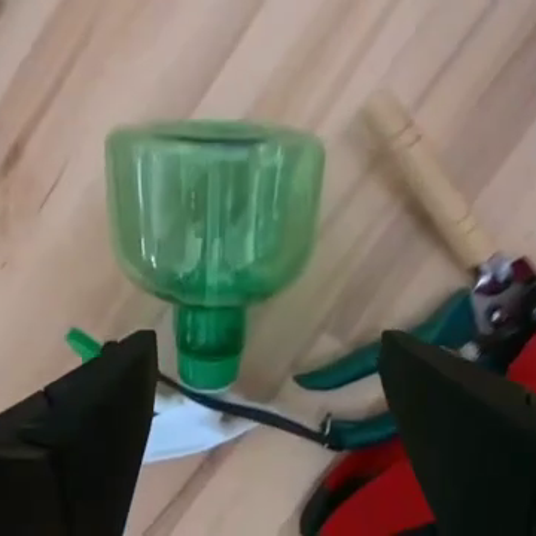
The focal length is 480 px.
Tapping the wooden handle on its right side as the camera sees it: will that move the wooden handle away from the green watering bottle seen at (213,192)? no
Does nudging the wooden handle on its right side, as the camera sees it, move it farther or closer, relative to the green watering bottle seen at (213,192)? closer
